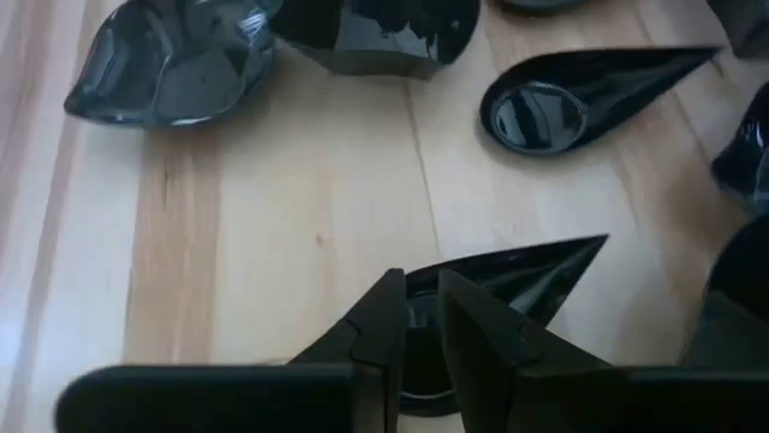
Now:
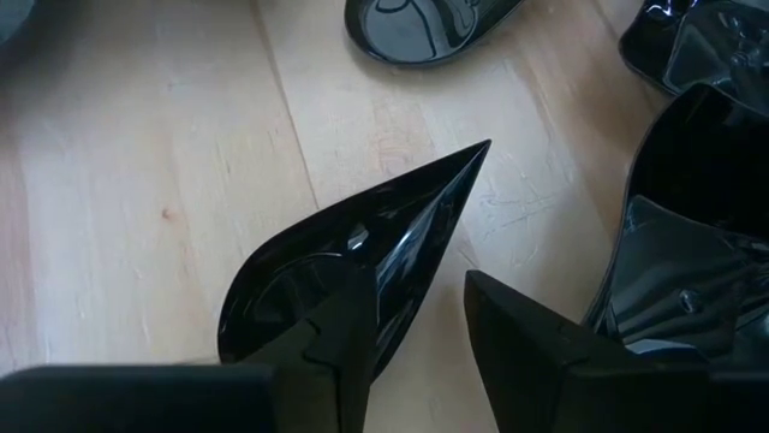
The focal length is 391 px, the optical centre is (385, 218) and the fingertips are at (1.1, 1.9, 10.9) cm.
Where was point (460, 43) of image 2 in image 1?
[571, 142]
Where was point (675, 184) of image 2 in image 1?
[751, 286]
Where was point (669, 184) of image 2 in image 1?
[745, 285]
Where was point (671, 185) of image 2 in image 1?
[747, 286]
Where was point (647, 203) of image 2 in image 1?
[724, 301]
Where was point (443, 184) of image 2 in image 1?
[561, 260]
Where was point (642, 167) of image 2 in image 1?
[721, 271]
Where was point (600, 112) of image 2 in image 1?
[684, 214]
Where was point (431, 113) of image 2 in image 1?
[540, 194]
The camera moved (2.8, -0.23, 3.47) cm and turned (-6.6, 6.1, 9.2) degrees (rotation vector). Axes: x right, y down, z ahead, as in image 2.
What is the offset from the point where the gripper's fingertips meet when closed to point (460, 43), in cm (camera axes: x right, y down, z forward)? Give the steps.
Same point in image 1: (571, 142)
Lens distortion: small
Corrected for the turn = (571, 142) rotated by (6.6, -6.1, -9.2) degrees = (510, 73)
Disparity in x = 510 - 460 = 50 px
Pixels from centre = 510 - 385 = 125 px
Depth = (focal length * move right - pixels from centre * move ahead) / disparity = (391 * 2.8 - 125 * 3.47) / 50 = (1094.8 - 433.75) / 50 = 661.05 / 50 = 13.2 cm
Right of the camera = (x - centre x) * depth / focal length = (460 - 385) * 13.2 / 391 = 2.5 cm
Down from the camera = (y - centre y) * depth / focal length = (43 - 218) * 13.2 / 391 = -5.9 cm
From the fingertips = (right, down, depth) - fingertips = (2.5, -5.9, 13.2) - (1.1, 1.9, 10.9) = (1.4, -7.8, 2.3) cm
If I closed now, would that point be between the fingertips? no
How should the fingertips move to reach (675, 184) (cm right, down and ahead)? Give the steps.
Same point in image 1: (751, 286)
Lens distortion: small
Corrected for the turn = (751, 286) rotated by (6.6, -6.1, -9.2) degrees = (680, 186)
Disparity in x = 680 - 675 = 5 px, too small to triangulate
Estimated depth ~ 10.3 cm
Right of the camera ~ 7.8 cm
Down from the camera ~ -0.9 cm
From the fingertips = (right, down, depth) - fingertips = (7.8, -0.9, 10.3) - (1.1, 1.9, 10.9) = (6.7, -2.8, -0.6) cm
If I closed now, would that point be between the fingertips? no
